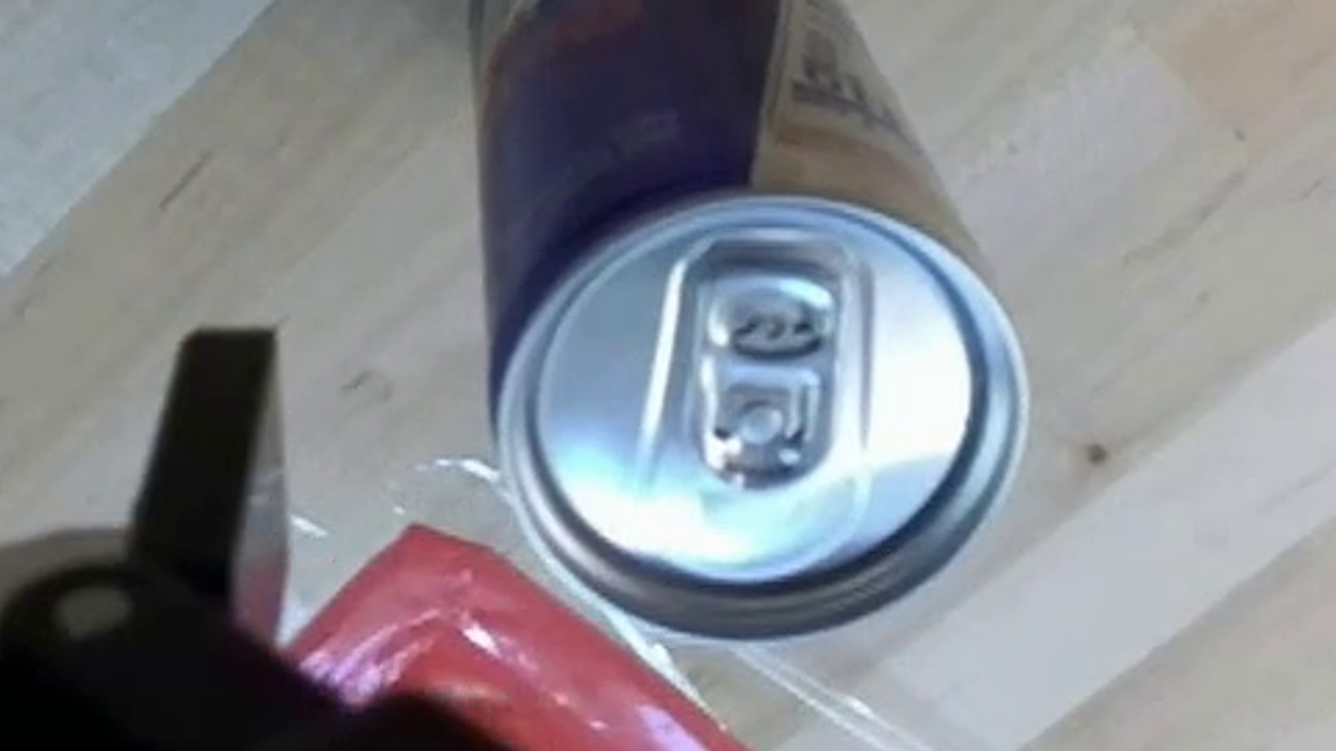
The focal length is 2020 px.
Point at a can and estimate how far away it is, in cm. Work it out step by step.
Pixel: (749, 342)
Opposite edges: (491, 345), (908, 132)
Span in pixels = sqrt((908 - 491)**2 + (345 - 132)**2) = 468 px
True span ~ 4.8 cm
Depth = focal length * true span / span in pixels = 2020 * 4.8 / 468 = 20.7 cm
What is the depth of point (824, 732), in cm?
38.4
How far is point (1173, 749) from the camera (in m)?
0.385
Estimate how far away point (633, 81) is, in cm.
21.5
